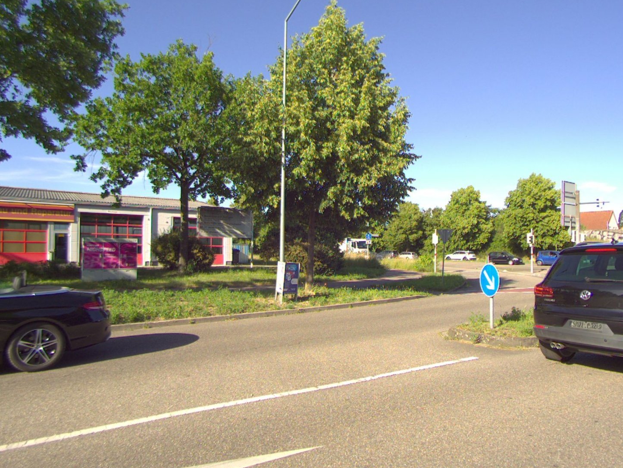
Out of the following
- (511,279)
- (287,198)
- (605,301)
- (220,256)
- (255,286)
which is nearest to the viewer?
(605,301)

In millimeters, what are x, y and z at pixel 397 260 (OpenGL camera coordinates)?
(8305, -2483, -40930)

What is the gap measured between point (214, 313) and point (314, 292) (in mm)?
4194

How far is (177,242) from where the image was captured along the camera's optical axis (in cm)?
2027

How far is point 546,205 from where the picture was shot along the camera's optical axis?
6129 centimetres

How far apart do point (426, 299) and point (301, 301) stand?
427 cm

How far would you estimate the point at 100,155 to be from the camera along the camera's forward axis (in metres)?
17.0

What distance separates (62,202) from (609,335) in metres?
29.8

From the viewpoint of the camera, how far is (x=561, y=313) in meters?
5.27

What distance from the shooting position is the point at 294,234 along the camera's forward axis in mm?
24481

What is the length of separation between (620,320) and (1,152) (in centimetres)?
2004

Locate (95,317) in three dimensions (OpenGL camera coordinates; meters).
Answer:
(-3.16, -1.18, -6.19)

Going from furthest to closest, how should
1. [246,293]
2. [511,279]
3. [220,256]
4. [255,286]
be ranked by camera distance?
[220,256]
[511,279]
[255,286]
[246,293]

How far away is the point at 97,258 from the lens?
55.3 feet

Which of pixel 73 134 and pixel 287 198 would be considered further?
pixel 73 134

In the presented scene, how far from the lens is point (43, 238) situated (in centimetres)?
2689

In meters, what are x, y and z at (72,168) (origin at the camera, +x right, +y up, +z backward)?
(-9.63, 2.55, -17.21)

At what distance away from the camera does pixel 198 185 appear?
21.6m

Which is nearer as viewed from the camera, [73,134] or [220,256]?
[73,134]

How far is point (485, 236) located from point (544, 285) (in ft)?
225

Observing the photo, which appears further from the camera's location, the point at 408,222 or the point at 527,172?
the point at 408,222

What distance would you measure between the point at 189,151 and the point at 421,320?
1422 centimetres

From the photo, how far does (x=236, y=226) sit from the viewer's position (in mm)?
23925
